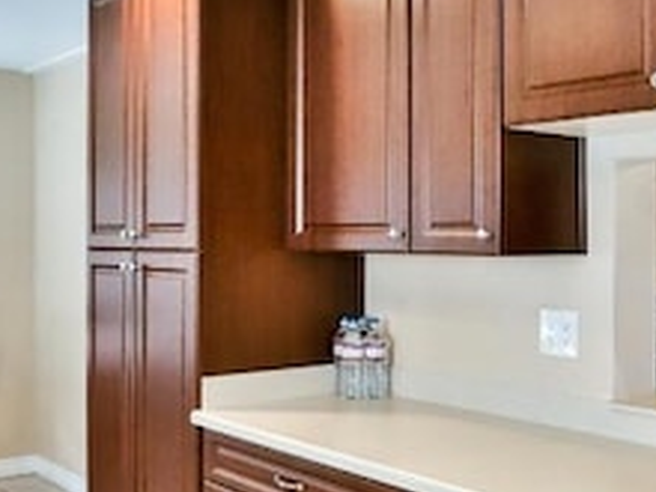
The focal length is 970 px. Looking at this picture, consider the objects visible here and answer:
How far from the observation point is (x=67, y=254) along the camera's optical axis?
17.3 ft

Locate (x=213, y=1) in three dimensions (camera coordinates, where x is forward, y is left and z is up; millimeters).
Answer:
(2883, 343, 725)

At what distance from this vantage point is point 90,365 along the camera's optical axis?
342 centimetres

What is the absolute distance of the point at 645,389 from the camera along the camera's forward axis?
8.26 feet

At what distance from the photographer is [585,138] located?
2.52m

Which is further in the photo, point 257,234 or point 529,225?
point 257,234

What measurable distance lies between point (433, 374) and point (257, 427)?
620 mm

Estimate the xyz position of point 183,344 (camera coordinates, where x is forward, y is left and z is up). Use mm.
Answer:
(2921, 441, -301)

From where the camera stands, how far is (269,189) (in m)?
3.00

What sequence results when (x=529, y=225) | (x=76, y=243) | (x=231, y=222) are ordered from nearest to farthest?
1. (x=529, y=225)
2. (x=231, y=222)
3. (x=76, y=243)

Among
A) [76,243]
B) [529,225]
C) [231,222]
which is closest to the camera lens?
[529,225]

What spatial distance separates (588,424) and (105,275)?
5.61ft

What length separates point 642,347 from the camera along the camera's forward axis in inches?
98.5

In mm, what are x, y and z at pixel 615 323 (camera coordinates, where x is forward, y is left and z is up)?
(2455, -729, -199)

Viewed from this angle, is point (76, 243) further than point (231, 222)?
Yes

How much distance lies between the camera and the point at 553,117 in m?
2.24

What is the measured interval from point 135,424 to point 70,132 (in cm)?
253

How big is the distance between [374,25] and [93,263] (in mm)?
1363

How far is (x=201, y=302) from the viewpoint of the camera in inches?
113

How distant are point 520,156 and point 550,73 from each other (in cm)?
25

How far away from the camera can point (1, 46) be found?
193 inches

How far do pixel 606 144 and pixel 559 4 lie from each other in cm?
44

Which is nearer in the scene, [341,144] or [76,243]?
[341,144]
